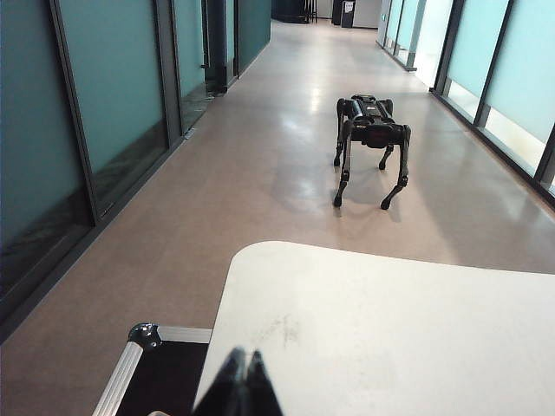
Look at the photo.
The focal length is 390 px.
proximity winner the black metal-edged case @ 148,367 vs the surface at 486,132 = black metal-edged case @ 148,367
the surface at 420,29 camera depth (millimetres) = 5179
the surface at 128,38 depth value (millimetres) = 1863
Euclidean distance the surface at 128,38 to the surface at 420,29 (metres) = 4.436
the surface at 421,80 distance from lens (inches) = 197.3
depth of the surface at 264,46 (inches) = 237.0
